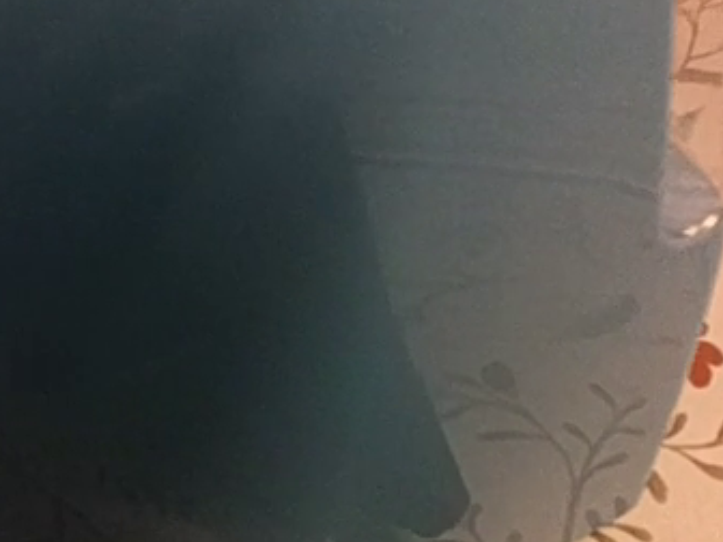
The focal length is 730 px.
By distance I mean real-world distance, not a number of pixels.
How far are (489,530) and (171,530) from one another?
49mm

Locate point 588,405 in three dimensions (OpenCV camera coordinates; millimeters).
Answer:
(30, 17, 93)

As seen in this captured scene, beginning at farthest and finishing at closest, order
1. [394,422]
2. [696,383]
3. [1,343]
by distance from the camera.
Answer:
1. [696,383]
2. [394,422]
3. [1,343]

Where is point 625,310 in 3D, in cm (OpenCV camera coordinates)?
(3.2, 0.5, 8.5)

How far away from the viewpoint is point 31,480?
0.062 m

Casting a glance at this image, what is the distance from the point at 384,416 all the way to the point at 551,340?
2.1 centimetres

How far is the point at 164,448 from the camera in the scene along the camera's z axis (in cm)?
6.6

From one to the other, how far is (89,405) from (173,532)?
21mm

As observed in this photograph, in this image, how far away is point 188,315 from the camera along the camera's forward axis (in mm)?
60

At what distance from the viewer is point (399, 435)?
79 millimetres

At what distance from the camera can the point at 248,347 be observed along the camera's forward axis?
0.064m

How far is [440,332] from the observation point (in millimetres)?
73

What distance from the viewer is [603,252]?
77 mm

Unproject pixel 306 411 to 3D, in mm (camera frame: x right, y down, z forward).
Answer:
(-5, 14, 71)

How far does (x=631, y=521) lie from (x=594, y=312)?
60 millimetres

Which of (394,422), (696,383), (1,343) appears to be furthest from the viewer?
(696,383)

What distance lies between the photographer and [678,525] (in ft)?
0.396

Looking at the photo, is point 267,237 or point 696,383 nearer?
point 267,237

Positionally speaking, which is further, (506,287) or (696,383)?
(696,383)

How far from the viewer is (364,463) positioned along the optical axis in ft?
0.260

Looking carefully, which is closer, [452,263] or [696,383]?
[452,263]

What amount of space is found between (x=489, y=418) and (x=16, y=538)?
0.054m
